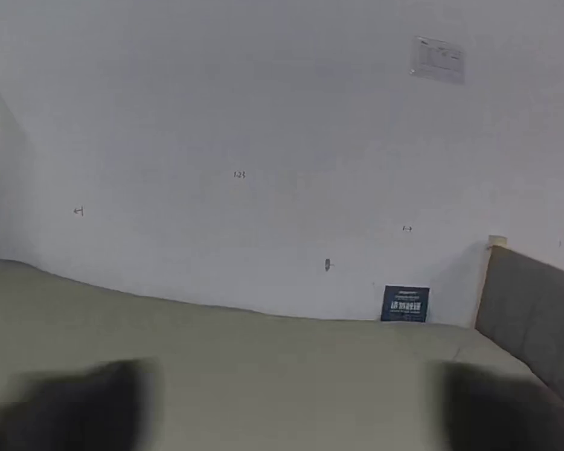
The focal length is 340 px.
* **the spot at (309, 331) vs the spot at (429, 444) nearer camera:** The spot at (429, 444)
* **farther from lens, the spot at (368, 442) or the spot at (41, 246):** The spot at (41, 246)
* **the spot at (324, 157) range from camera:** 1137 mm
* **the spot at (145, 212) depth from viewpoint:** 1191 mm
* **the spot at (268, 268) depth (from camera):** 1194 mm
